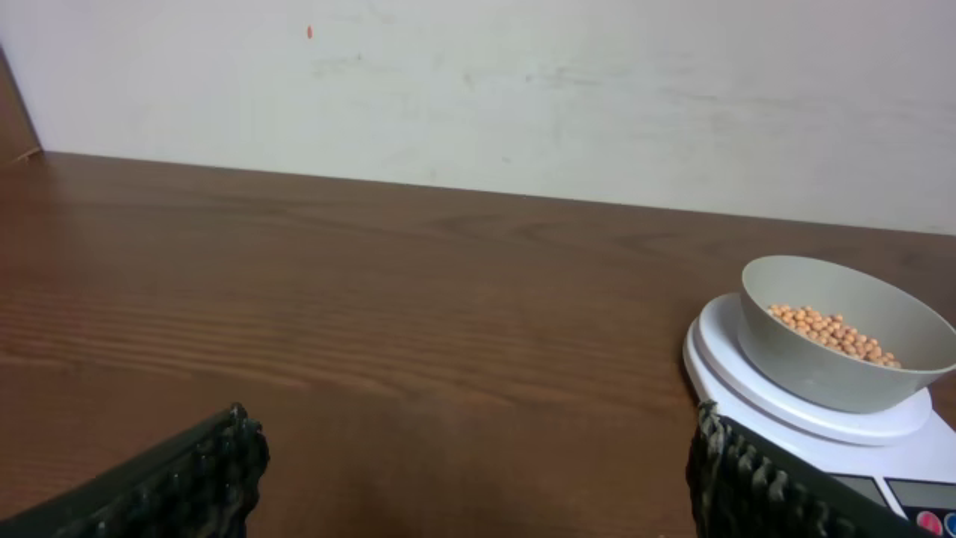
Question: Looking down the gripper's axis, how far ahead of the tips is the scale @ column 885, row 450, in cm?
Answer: 13.6 cm.

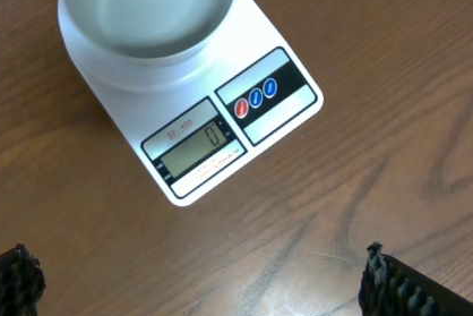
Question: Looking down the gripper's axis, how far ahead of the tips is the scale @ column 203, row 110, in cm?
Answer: 20.7 cm.

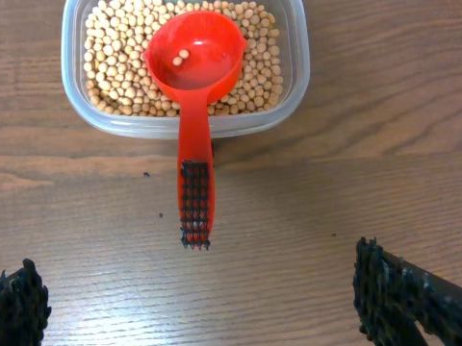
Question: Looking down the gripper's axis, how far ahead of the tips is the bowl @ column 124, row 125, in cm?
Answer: 11.7 cm.

